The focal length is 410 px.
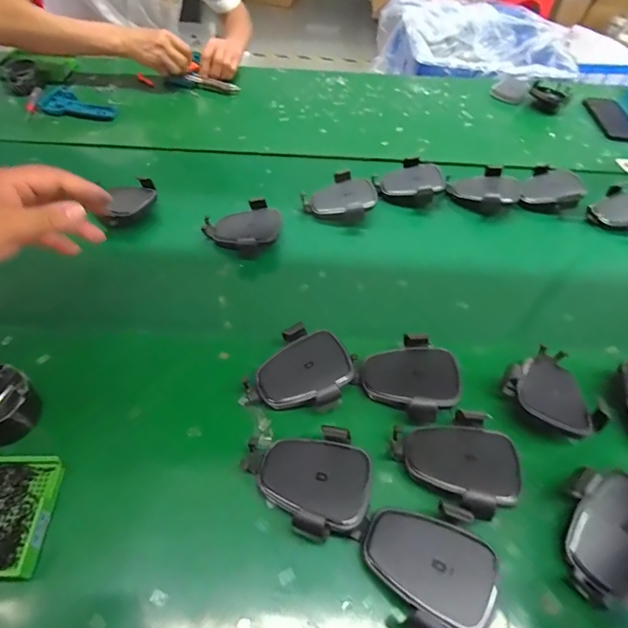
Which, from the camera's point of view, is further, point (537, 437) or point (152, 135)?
point (152, 135)

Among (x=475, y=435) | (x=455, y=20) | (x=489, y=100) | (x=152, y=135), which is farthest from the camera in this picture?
(x=455, y=20)

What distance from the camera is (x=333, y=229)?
654mm

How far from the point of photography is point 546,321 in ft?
1.957

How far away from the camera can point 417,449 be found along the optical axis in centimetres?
42.5

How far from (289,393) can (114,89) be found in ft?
2.572

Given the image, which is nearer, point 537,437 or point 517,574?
point 517,574

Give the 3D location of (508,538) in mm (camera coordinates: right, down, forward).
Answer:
(179, 208, 414)

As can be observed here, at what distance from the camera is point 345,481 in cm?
38.1

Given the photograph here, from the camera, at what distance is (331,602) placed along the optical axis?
1.213ft

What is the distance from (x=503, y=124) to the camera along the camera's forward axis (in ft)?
2.882

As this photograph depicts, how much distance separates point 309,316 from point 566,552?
0.343 meters

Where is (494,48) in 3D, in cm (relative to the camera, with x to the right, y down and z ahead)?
(59.5, -88.0, 133.6)

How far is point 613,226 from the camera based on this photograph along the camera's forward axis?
0.707 metres

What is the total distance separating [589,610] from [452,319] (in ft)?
1.024

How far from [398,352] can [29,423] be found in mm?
392

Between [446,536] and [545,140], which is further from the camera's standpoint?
[545,140]

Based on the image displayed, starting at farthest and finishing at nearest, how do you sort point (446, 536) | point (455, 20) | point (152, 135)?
point (455, 20) > point (152, 135) > point (446, 536)

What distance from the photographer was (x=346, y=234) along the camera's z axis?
65.2 cm

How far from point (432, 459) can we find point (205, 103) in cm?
81.7

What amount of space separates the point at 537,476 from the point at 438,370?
0.447 ft

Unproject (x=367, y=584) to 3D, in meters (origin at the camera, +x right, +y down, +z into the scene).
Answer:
(0.044, 0.231, 0.377)

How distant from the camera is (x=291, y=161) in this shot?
73.5 centimetres
